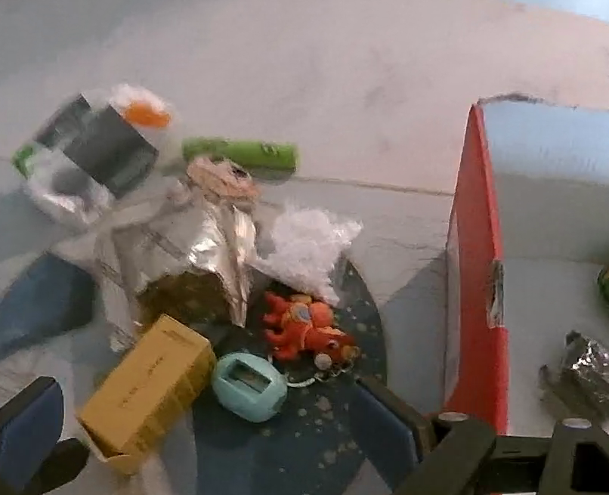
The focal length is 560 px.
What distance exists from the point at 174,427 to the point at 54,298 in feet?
0.385

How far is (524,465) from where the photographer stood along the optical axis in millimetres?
82

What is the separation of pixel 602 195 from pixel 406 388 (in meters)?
0.149

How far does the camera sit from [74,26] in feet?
1.698

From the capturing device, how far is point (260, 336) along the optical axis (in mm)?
291

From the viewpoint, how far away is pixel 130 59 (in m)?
0.468

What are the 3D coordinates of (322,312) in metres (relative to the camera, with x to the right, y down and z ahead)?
(0.009, 0.033, 0.288)

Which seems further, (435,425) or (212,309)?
(212,309)

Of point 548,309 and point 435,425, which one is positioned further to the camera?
point 548,309

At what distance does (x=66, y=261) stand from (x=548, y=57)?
0.423 metres

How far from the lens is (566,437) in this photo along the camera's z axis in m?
0.082

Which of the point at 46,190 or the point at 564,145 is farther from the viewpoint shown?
the point at 46,190

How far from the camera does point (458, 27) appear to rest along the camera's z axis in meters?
0.468

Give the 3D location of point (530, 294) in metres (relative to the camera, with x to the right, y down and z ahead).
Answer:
(0.128, 0.026, 0.296)

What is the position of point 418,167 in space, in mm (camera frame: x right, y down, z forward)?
(77, -53, 366)

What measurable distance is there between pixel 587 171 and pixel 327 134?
0.185 metres

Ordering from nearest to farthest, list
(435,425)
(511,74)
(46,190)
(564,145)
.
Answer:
(435,425) → (564,145) → (46,190) → (511,74)

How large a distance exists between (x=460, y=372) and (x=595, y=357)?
0.079 meters

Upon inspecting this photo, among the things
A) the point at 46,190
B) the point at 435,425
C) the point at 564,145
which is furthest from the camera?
the point at 46,190

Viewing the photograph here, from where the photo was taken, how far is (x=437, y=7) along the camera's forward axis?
0.490 metres

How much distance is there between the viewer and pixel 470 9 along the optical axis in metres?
0.487

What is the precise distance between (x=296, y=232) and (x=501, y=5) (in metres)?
0.354

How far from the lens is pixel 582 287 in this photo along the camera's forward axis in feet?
0.976
